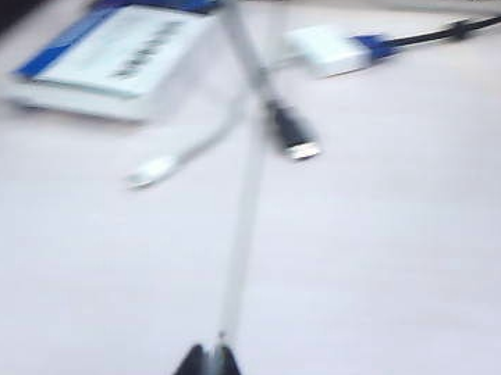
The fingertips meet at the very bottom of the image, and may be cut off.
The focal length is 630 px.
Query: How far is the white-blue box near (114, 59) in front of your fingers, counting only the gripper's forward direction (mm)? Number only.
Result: 344
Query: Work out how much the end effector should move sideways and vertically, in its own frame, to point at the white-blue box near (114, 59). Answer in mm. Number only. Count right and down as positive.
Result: (-105, 102)
